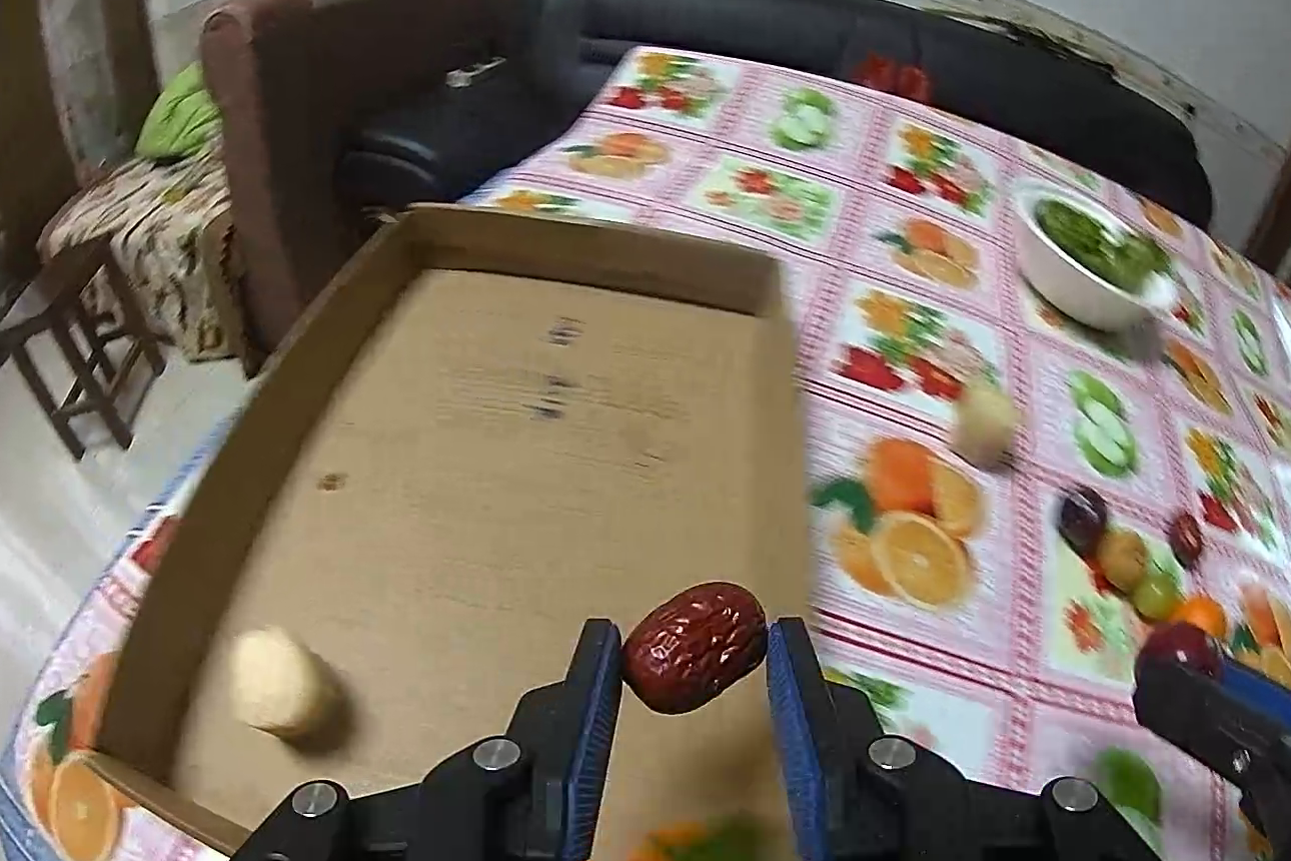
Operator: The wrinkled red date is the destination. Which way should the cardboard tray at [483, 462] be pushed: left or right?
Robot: right
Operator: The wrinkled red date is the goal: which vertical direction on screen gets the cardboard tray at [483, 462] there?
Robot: down
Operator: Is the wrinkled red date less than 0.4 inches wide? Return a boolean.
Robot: false
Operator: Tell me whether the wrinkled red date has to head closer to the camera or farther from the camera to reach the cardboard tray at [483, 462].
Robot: farther
